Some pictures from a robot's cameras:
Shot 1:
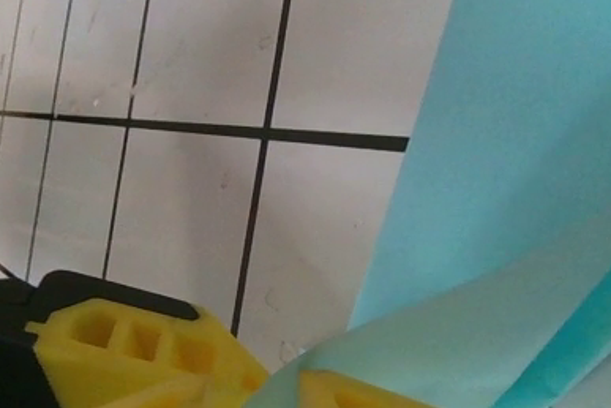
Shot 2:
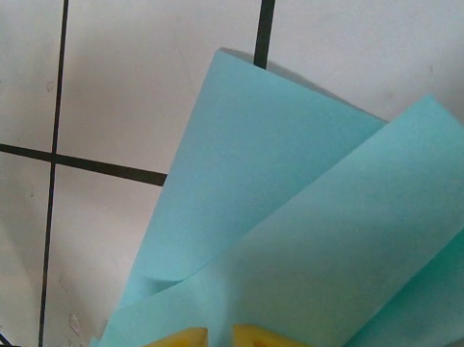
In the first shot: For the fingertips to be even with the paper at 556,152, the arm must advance 4.7 cm.
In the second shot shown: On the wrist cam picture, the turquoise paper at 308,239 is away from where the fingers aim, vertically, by 2.8 cm up.
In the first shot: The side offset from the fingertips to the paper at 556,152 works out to 6.2 cm to the right.
